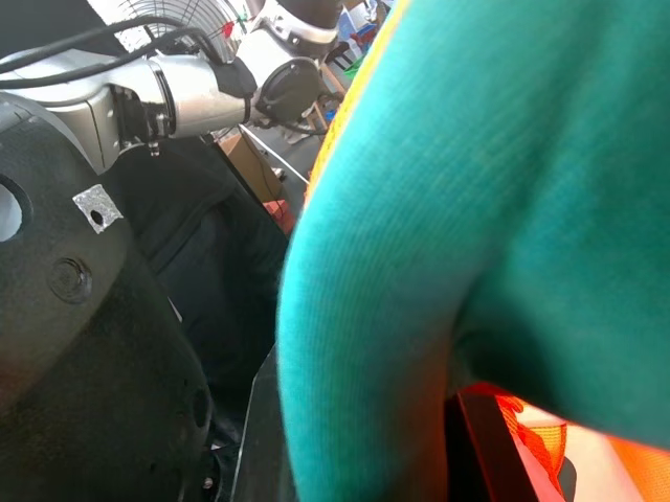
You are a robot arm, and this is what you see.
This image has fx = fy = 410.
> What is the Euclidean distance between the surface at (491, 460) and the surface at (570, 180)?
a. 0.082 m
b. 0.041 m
b
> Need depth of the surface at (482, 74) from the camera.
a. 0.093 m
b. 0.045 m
b
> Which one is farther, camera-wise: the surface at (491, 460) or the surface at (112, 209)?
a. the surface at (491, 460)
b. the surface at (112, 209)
b
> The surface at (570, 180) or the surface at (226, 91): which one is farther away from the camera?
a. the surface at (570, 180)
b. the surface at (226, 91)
b
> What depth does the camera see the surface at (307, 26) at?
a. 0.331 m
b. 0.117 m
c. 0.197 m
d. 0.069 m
a
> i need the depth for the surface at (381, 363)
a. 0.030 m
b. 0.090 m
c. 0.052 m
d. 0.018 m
c
